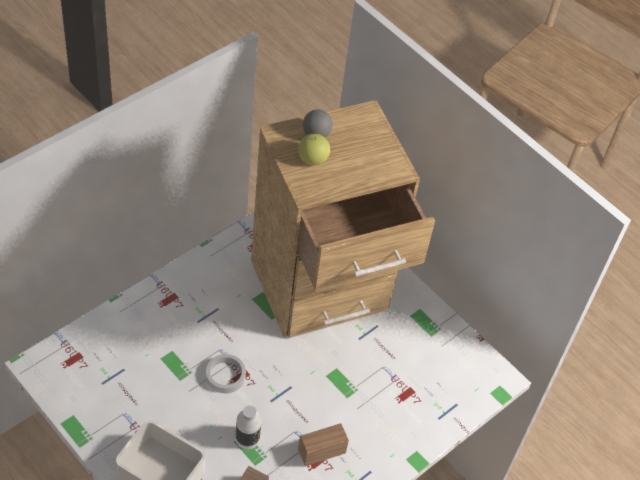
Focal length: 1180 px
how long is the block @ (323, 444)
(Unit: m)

0.1 metres

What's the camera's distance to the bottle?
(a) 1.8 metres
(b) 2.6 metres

(b) 2.6 metres

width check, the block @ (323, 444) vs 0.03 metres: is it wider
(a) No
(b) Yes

(b) Yes

